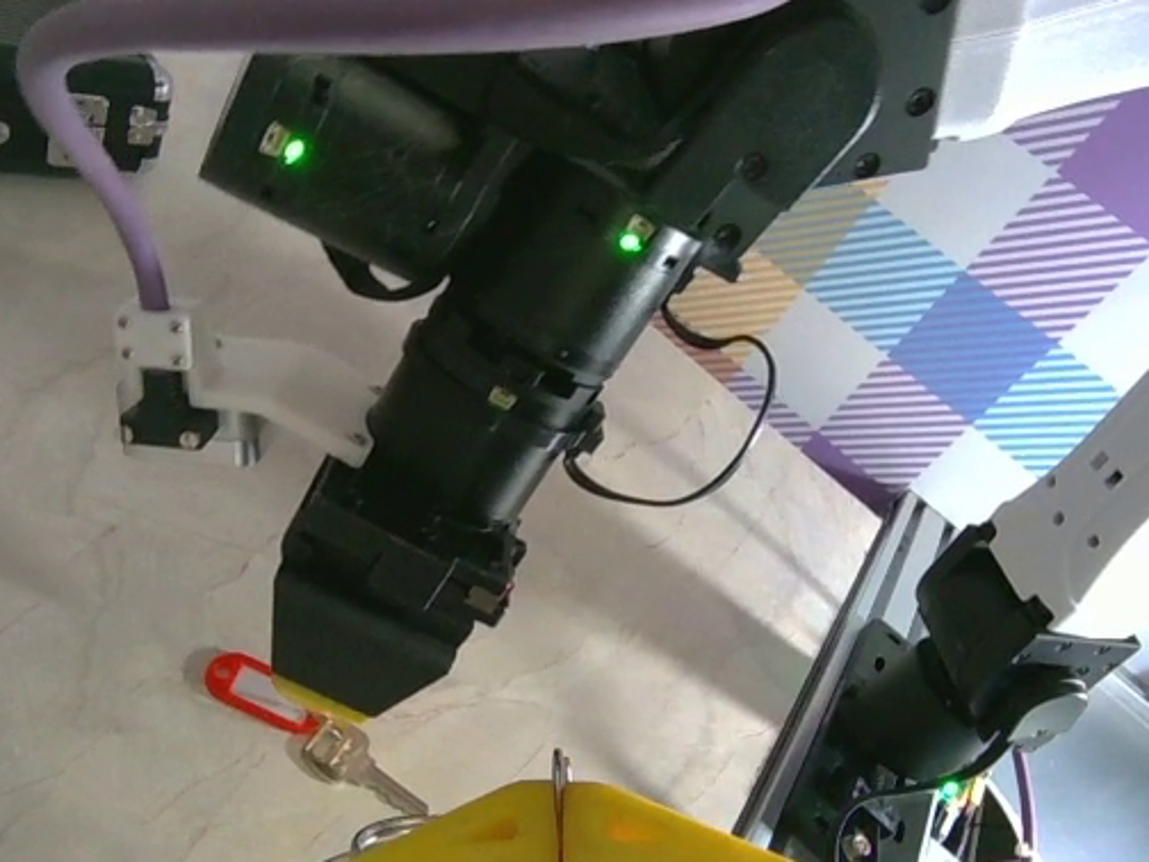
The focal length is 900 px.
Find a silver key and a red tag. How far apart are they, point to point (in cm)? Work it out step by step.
Silver key: pixel (333, 755), depth ≈ 34.1 cm
Red tag: pixel (238, 680), depth ≈ 34.2 cm
Difference across the image ≈ 4.7 cm
Depth difference = 34.2 − 34.1 = 0.1 cm
Total distance = √(difference across the image² + depth difference²) = √(4.7² + 0.1²) = 4.7 cm
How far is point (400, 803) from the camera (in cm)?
34.2
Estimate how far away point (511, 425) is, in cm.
23.6
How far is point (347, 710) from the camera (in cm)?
28.6
